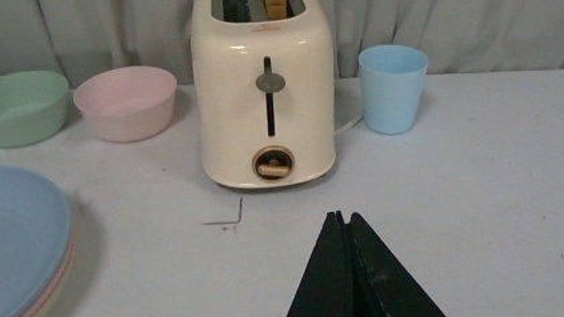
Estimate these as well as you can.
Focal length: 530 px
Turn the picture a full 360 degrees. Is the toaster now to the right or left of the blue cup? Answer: Left.
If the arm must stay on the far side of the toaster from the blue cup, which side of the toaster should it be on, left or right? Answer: Left.
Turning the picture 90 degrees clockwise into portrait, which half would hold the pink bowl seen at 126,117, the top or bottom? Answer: Top.
